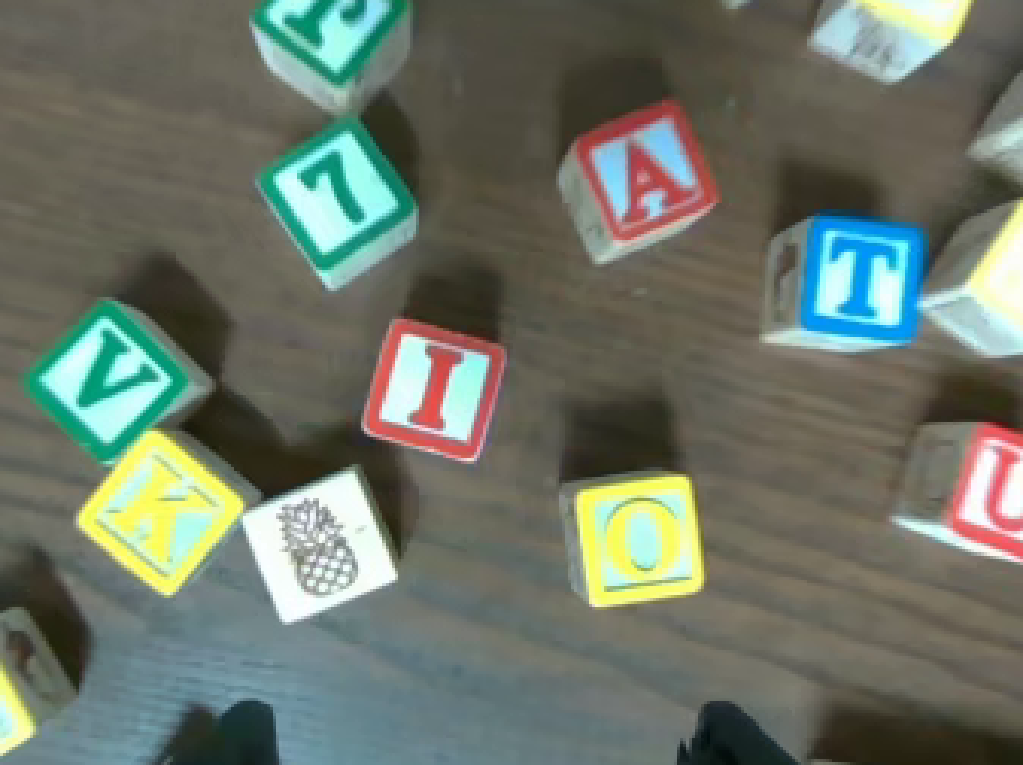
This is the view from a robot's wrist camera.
Q1. Which direction, right or left, is a sideways-moving arm going if it passes over the yellow-faced cube at 632,541 before the yellow cube at 1018,277? Format: JSON
A1. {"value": "right"}

Q2. To have a horizontal scan of the image reach the yellow cube at 1018,277 only after the yellow-faced cube at 632,541, should it begin at the left or right edge? Format: JSON
A2. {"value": "left"}

Q3. Sorting the image centre and the pineapple-picture cube at 317,529 by x ascending, which comes first, the object or the centre? Format: JSON
A3. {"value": "the object"}

